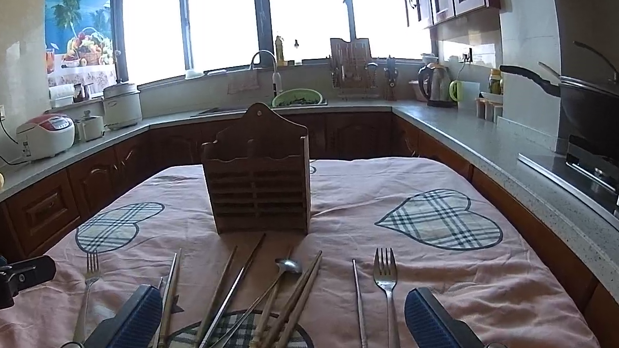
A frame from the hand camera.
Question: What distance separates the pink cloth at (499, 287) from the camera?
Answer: The depth of the pink cloth at (499, 287) is 9.9 inches.

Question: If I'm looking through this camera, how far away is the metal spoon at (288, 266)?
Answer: From the viewpoint of this photo, the metal spoon at (288, 266) is 13.5 inches away.

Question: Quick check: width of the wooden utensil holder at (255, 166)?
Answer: Measured across, the wooden utensil holder at (255, 166) comes to 5.9 inches.

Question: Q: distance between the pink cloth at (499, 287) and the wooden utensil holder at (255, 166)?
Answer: Going straight from the pink cloth at (499, 287) to the wooden utensil holder at (255, 166) covers 13.6 inches.

